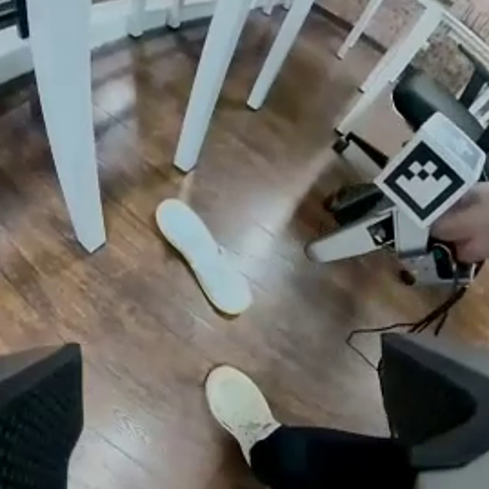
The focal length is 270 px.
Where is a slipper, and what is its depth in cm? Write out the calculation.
Location: (202, 257)
Endpoints: (165, 201), (245, 311)
Apparent span = sqrt((245 - 165)^2 + (311 - 201)^2) = 136 px
Physical span ≈ 37.9 cm
Distance = focal length * physical span / apparent span = 270 * 37.9 / 136 = 75.2 cm
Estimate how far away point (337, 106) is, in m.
1.54
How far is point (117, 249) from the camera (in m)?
0.70
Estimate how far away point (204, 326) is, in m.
0.66
